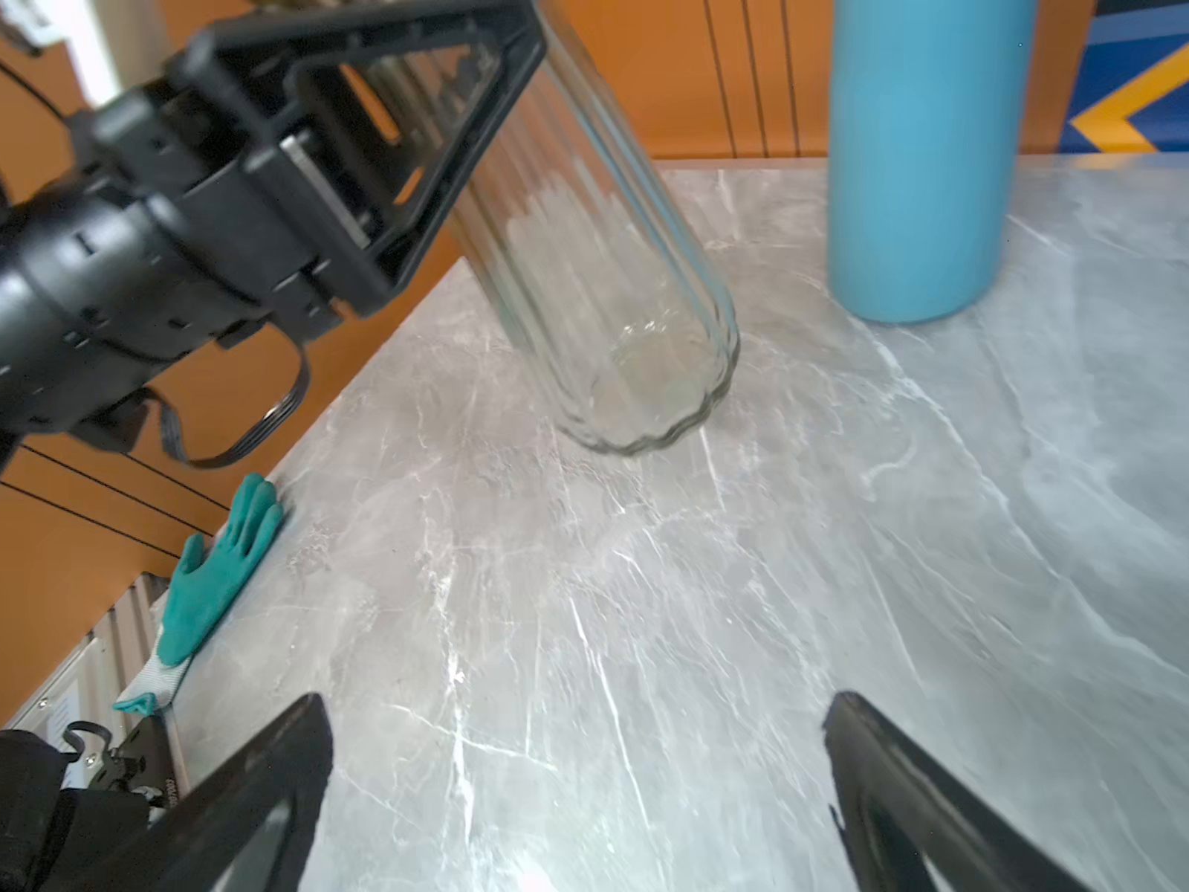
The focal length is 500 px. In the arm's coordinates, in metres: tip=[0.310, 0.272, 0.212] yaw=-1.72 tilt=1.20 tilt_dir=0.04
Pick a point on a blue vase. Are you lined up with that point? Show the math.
Blue vase: pixel (929, 60)
Where the gripper would land, going straight down: (752, 806)
Gap right in the image ≈ 0.162 m
Gap up in the image ≈ 0.244 m
Image right, in the arm's axes = (cos(yaw), sin(yaw)) = (cos(-1.72), sin(-1.72)) = (-0.149, -0.989)
Image up, in the arm's axes = (-sin(yaw), cos(yaw)) = (0.989, -0.149)
Move = gap right × image right + gap up × image up = 0.162 × (-0.149, -0.989) + 0.244 × (0.989, -0.149) = (0.217, -0.197) m
Goal = tip + move = (0.310, 0.272) + (0.217, -0.197) = (0.527, 0.075) m
Length of the move = √(0.217² + (-0.197)²) = 0.293 m
Lined up (within 0.02 m)? 0.293 ≥ 0.02, so no
